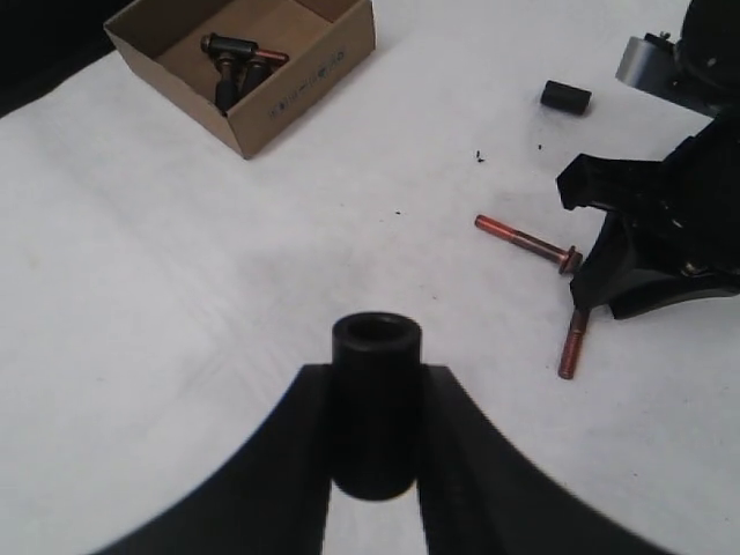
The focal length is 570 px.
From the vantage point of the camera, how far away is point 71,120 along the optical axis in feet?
1.547

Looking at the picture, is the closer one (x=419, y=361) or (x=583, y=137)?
(x=419, y=361)

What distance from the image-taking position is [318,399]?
9.8 cm

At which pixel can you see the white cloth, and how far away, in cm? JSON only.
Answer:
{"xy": [175, 290], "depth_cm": 39.4}

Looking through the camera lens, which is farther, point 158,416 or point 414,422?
point 158,416

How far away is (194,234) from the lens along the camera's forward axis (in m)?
0.414

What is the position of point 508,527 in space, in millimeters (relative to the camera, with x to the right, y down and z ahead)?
(15, 31, 64)

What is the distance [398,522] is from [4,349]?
28.0 centimetres

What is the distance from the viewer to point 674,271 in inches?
10.08

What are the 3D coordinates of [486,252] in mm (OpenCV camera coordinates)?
(79, 0, 391)

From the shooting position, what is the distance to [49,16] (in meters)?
0.504

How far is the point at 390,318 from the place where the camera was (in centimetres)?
11.6

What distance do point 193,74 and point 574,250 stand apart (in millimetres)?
337

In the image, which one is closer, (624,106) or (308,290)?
(308,290)

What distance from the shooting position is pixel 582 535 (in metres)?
0.063

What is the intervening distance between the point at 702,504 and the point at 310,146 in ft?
1.122

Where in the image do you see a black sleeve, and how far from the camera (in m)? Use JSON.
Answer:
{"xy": [376, 417], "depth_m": 0.105}

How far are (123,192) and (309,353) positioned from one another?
197mm

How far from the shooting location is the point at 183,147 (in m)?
0.452
